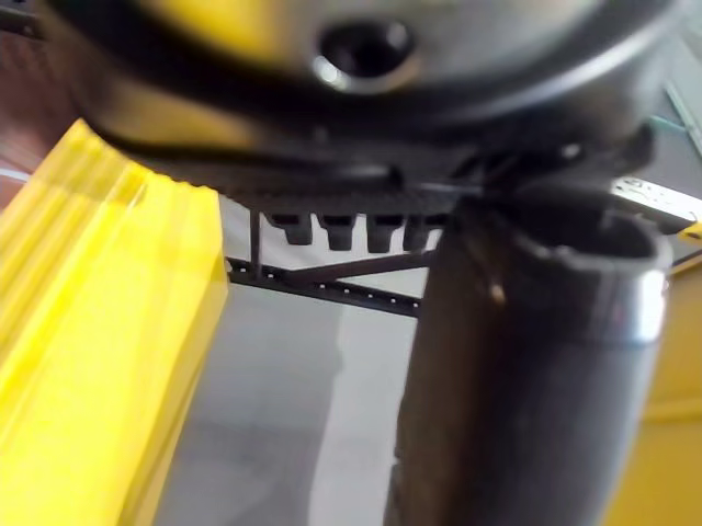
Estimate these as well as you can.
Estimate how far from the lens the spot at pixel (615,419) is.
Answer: The camera is 2.0 inches from the spot at pixel (615,419).
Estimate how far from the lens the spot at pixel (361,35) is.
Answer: The camera is 1.7 inches from the spot at pixel (361,35).
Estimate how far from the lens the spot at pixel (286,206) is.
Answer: The camera is 2.8 inches from the spot at pixel (286,206).
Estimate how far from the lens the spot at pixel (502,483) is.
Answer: The camera is 2.1 inches from the spot at pixel (502,483).
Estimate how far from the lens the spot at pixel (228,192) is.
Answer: The camera is 2.6 inches from the spot at pixel (228,192).
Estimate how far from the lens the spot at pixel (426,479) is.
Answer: The camera is 2.7 inches from the spot at pixel (426,479).
